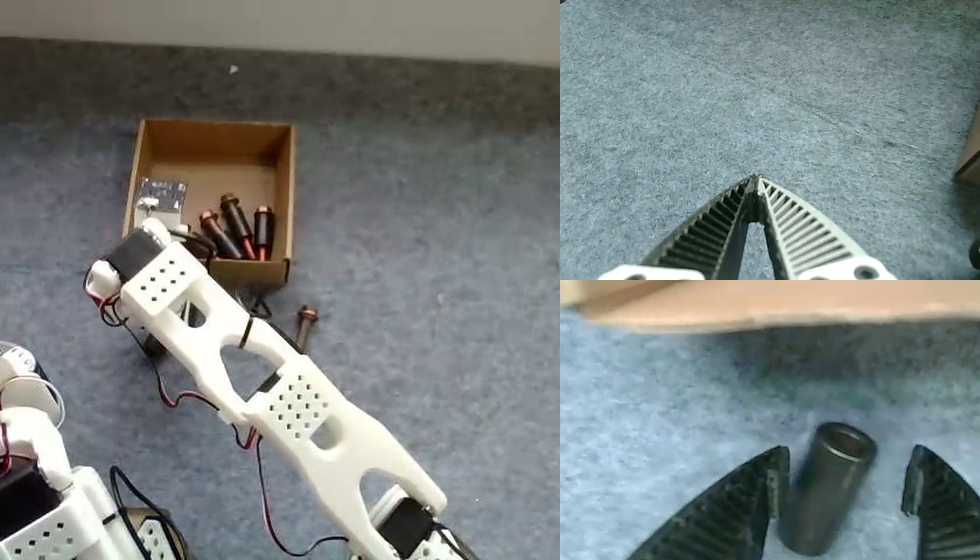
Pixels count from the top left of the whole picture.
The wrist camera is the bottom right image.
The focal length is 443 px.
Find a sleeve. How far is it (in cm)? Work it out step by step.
Position in the image: (826, 484)
Opposite edges: (794, 552), (854, 427)
Size in pixels = sqrt((854 - 794)^2 + (552 - 427)^2) = 139 px
Real size: about 3.7 cm
Distance = focal length * real size / size in pixels = 443 * 3.7 / 139 = 11.8 cm
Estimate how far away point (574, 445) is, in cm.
13.3
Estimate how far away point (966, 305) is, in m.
0.06
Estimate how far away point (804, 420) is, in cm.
12.5
